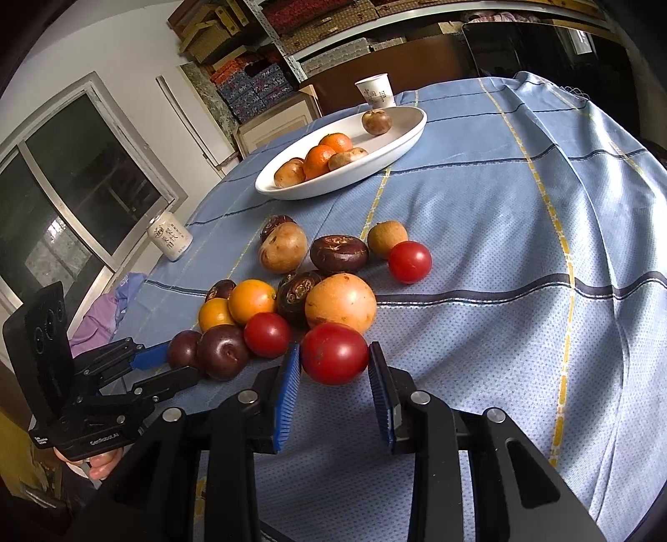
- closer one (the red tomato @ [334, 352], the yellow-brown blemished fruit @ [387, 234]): The red tomato.
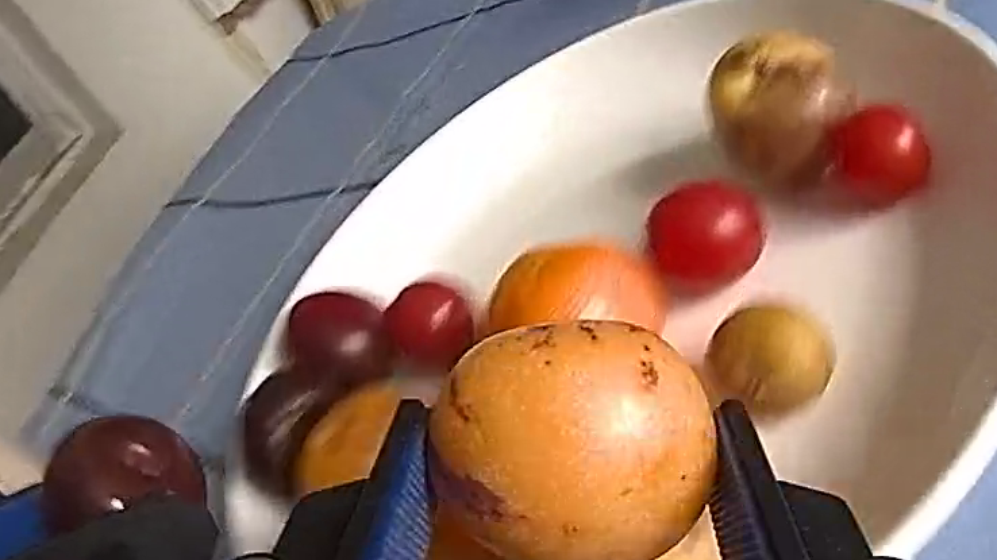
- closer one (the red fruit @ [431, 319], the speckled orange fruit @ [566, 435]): The speckled orange fruit.
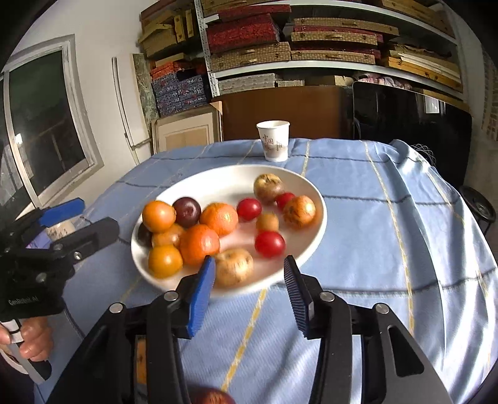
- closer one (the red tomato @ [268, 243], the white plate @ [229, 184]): The red tomato.
